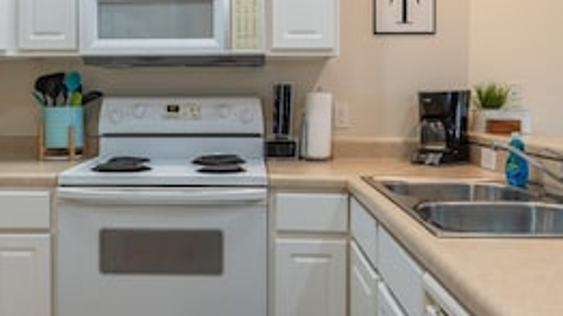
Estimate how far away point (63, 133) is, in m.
2.496
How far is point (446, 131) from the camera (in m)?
2.387
